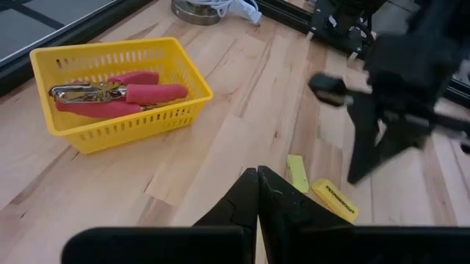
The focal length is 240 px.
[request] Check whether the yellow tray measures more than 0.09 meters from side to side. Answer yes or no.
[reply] yes
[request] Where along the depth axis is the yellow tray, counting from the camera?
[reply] 0.257 meters
